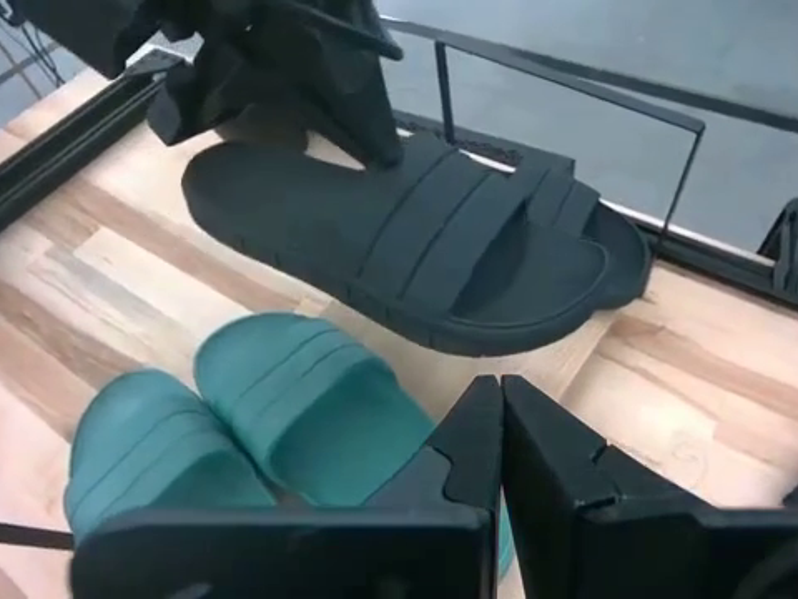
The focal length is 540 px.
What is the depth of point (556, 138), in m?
1.855
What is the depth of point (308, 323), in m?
0.377
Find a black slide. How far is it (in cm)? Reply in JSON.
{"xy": [409, 238], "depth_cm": 24.7}
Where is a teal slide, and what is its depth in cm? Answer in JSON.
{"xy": [306, 410], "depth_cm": 32.1}
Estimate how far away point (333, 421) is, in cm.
33.6
